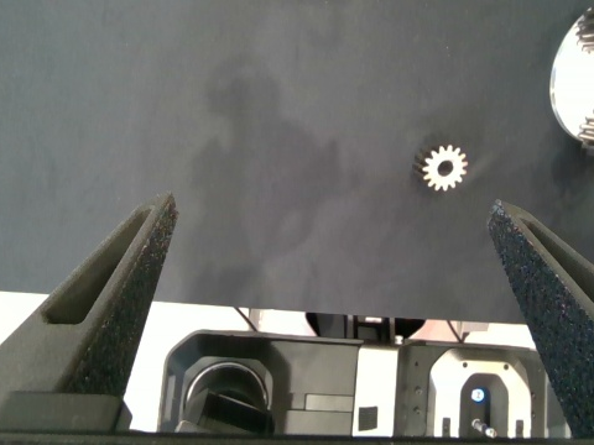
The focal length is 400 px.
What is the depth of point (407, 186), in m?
0.392
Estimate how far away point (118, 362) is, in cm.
8.5
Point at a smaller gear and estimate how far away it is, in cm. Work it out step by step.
Pixel: (441, 162)
Opposite edges: (417, 173), (467, 163)
Apparent size = sqrt((467 - 417)^2 + (173 - 163)^2) = 51 px
Actual size: about 4.5 cm
Depth = focal length * actual size / apparent size = 400 * 4.5 / 51 = 35.3 cm
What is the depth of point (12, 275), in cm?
38.5
